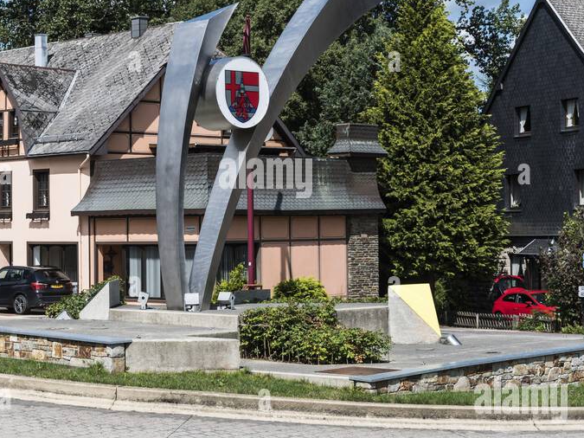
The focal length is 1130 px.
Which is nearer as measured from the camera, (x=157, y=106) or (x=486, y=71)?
(x=157, y=106)

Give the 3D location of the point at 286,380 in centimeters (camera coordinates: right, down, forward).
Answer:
(-7, 220, 1542)

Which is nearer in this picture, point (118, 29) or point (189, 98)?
point (189, 98)

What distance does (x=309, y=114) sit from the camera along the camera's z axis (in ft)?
169

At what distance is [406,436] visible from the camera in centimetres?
1299

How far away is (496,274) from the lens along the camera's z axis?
45.6 meters

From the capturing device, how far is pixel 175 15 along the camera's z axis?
2120 inches

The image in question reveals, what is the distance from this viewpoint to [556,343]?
64.9 ft

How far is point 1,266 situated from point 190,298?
25099 mm

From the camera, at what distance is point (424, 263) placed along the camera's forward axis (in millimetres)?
42728

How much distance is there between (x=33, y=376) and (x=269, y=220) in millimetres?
24094

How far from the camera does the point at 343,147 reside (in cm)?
4139

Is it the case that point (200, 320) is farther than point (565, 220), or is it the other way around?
point (565, 220)

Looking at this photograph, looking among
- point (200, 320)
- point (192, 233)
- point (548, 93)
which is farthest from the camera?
point (548, 93)

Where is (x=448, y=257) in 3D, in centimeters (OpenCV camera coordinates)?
(586, 144, 4250)

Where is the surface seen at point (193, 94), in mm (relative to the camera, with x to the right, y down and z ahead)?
(-1855, -2333, 21189)

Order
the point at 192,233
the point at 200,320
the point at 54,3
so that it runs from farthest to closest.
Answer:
the point at 54,3 > the point at 192,233 > the point at 200,320

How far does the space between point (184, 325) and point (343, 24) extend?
7.47m

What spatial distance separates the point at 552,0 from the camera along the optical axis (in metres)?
44.7

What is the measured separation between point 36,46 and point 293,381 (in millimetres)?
36821

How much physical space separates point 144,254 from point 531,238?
54.6ft

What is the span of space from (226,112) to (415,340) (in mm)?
5665

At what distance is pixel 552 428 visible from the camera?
13860mm
